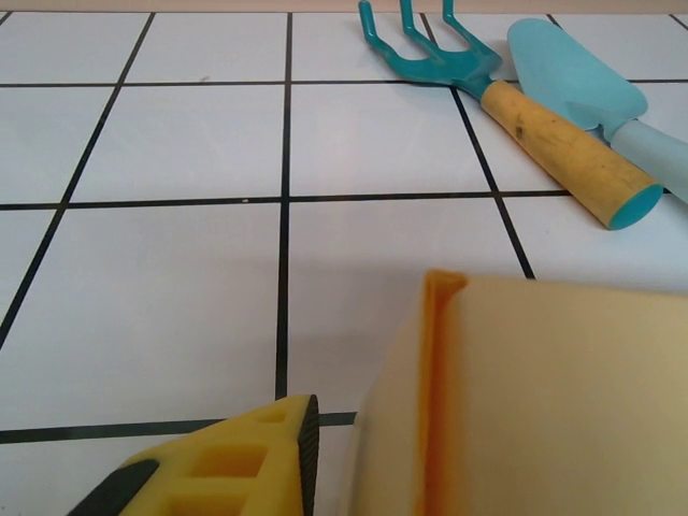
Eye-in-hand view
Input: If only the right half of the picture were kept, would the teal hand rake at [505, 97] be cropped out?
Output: no
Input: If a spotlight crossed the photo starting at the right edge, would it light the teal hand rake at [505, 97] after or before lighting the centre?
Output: before
